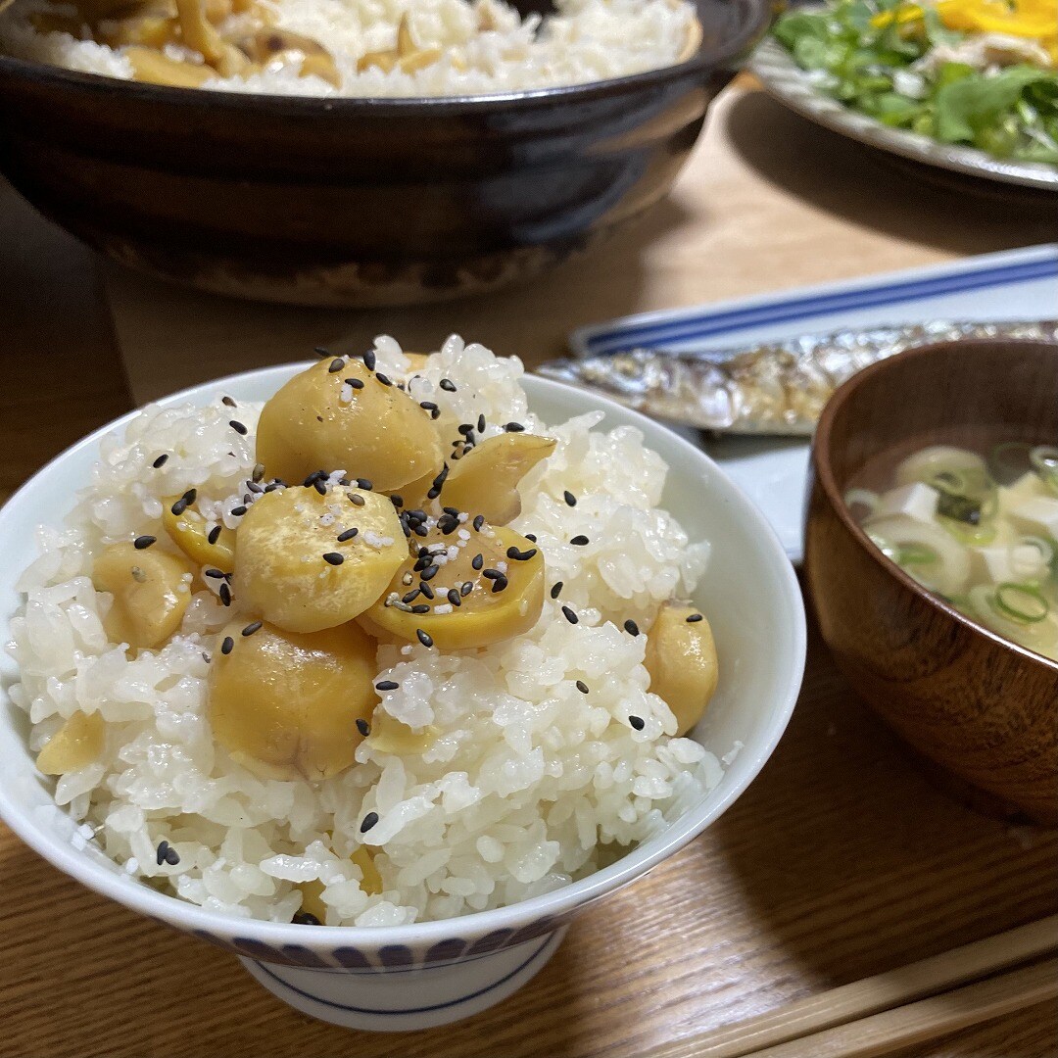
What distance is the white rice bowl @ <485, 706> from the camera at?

I'd say 0.21 m.

